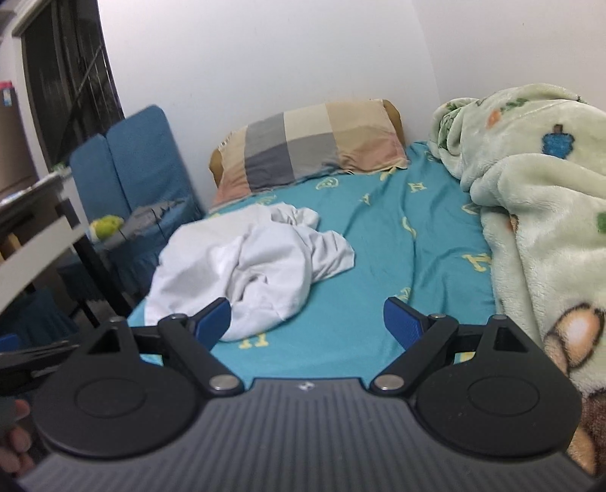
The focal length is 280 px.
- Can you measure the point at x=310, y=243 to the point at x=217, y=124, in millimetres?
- 1005 mm
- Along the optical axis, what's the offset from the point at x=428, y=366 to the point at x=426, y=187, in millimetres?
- 595 mm
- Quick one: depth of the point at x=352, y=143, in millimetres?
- 941 mm
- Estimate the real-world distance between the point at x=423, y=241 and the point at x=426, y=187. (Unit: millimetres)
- 242 mm
